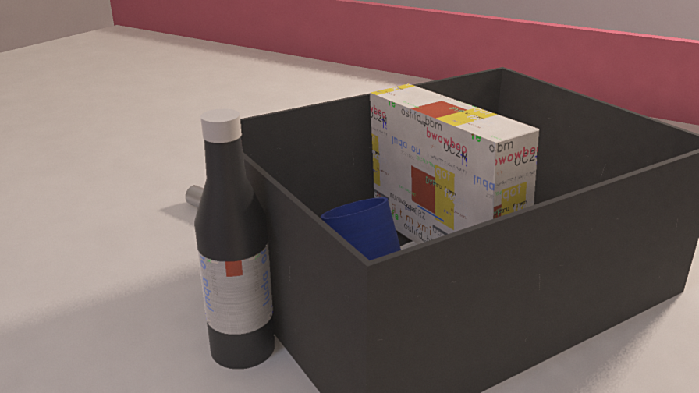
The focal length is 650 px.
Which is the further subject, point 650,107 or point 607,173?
point 650,107

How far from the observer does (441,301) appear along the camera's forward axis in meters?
0.481

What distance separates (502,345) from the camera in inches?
21.50

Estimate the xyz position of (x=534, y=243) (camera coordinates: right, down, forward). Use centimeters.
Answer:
(14.6, 3.7, 51.3)

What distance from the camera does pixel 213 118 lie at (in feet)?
1.638

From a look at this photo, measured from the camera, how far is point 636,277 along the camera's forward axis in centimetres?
62.2

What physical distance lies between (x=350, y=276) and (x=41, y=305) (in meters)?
0.390

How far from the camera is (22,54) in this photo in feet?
5.063

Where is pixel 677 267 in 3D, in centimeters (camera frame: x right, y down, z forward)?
(33.3, 7.2, 65.9)

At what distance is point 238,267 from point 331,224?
0.111m

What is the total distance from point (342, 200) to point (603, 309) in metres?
0.316

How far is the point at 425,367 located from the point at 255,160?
0.991ft

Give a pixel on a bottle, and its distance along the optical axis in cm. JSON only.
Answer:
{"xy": [232, 250], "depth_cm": 52.7}

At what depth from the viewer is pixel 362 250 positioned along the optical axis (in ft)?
1.987

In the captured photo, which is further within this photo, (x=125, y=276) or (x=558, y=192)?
(x=558, y=192)

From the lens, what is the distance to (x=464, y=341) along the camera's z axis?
51.6 centimetres

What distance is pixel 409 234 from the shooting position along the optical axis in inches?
28.73

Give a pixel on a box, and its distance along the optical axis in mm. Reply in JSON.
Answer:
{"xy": [448, 161], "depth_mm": 631}

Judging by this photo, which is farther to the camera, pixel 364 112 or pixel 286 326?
pixel 364 112
